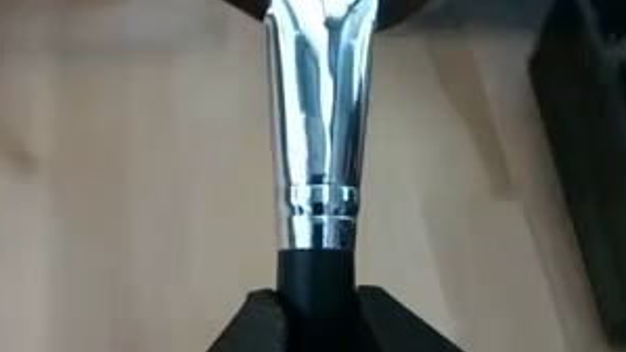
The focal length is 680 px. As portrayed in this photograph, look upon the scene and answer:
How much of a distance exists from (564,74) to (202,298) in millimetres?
173

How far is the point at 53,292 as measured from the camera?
19.7 centimetres

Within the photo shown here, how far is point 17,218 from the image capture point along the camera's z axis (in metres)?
0.204

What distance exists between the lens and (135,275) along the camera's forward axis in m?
0.208

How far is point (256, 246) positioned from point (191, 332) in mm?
37

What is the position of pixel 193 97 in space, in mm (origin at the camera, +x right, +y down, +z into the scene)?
(-44, -29, 247)

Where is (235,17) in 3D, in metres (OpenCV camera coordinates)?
(-0.032, -0.063, 0.271)

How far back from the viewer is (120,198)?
0.219 m

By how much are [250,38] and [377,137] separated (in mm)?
63

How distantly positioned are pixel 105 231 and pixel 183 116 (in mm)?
53

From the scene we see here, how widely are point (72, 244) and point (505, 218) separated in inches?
6.24

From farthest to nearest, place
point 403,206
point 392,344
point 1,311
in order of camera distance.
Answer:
point 403,206, point 1,311, point 392,344

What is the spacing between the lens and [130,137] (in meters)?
0.231

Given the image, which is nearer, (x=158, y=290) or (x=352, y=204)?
(x=352, y=204)

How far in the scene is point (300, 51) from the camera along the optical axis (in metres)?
0.103

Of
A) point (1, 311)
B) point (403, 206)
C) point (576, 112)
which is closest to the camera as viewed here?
point (1, 311)

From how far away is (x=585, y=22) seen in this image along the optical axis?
270 mm

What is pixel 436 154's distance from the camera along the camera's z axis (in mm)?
269

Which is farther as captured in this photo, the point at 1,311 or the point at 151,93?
the point at 151,93

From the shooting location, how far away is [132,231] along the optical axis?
21.4 centimetres

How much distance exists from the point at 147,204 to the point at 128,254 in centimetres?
1.9

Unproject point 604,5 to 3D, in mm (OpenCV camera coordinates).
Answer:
(116, -68, 286)

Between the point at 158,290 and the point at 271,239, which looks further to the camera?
the point at 271,239
